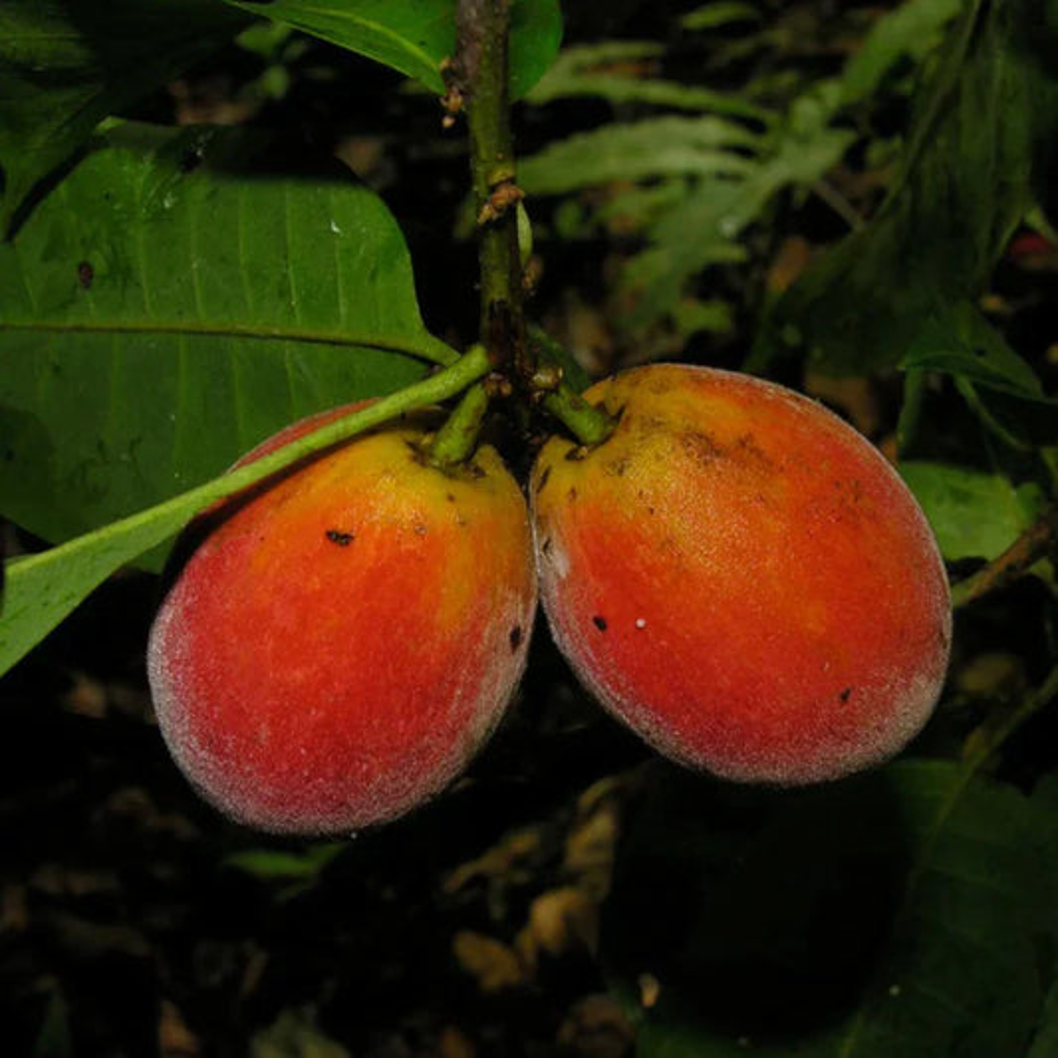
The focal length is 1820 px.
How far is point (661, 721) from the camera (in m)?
0.205
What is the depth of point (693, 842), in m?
0.287
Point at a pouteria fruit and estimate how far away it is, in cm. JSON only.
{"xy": [344, 634], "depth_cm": 19.5}
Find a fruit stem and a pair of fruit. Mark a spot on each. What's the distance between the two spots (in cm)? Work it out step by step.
Fruit stem: pixel (459, 429), depth ≈ 20.7 cm
Pair of fruit: pixel (626, 568), depth ≈ 20.2 cm
Difference in the image plane ≈ 2.4 cm
Depth difference = 20.7 - 20.2 = 0.5 cm
Straight-line distance = sqrt(difference in the image plane^2 + depth difference^2) = sqrt(2.4^2 + 0.5^2) = 2.5 cm
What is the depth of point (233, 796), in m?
0.203
